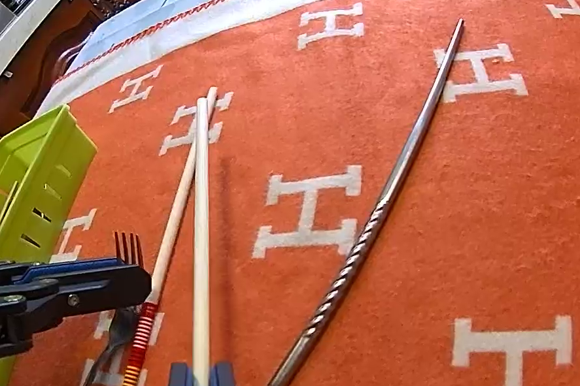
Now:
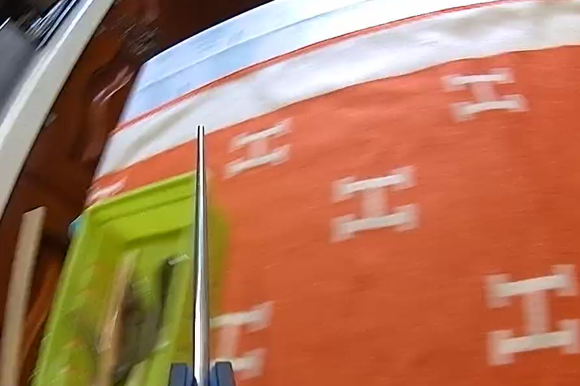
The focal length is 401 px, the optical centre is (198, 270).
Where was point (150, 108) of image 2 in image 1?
[83, 63]
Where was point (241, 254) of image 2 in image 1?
[93, 173]
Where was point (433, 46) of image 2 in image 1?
out of view
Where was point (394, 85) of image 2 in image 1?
[254, 27]
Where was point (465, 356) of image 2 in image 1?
[226, 251]
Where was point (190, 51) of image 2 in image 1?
[130, 14]
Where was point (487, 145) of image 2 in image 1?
[313, 66]
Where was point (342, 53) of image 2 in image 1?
[228, 7]
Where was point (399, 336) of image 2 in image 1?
[175, 232]
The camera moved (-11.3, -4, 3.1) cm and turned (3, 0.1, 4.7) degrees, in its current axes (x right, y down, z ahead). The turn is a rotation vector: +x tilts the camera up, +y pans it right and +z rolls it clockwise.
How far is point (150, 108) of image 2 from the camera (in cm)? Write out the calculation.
In image 1: (83, 63)
Lens distortion: too large to triangulate
Depth by eye: about 43.0 cm
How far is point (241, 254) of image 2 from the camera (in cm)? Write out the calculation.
In image 1: (93, 173)
Lens distortion: too large to triangulate
Depth by eye: about 26.1 cm
